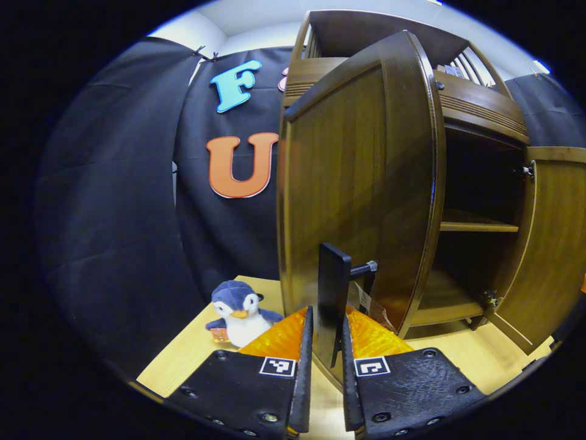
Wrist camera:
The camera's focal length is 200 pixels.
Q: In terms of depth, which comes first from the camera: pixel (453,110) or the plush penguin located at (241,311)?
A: Pixel (453,110), I think.
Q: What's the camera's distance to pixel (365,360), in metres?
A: I'd say 0.059 metres.
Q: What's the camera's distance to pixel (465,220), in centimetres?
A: Maybe 28.9 centimetres.
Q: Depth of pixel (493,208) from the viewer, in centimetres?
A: That's 29.1 centimetres.
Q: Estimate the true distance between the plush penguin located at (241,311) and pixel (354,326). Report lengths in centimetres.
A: I'd say 29.9 centimetres.
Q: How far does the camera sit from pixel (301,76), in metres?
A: Roughly 0.257 metres.
